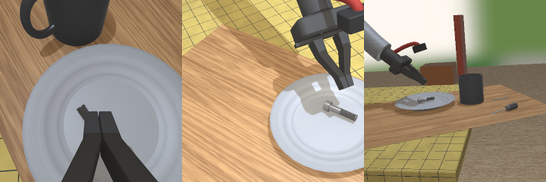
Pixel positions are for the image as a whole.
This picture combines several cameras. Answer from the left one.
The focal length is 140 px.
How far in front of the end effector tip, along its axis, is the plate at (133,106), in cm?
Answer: About 6.2 centimeters.
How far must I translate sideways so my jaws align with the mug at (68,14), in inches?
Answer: 1.0 inches left, more or less.
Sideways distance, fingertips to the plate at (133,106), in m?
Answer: It's 0.055 meters right.
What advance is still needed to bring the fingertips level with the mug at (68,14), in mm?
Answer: 101 millimeters from the fingertips.
